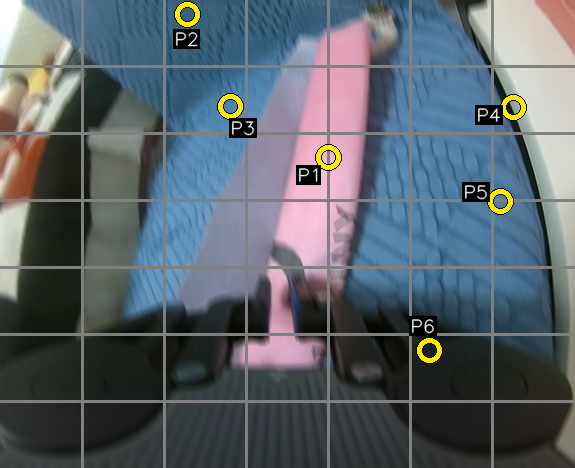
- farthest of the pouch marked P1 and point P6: The pouch marked P1
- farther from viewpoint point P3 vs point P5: Point P3
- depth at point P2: 22.3 cm
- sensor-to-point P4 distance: 13.9 cm
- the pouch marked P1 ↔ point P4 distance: 13.0 cm
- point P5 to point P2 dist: 29.8 cm
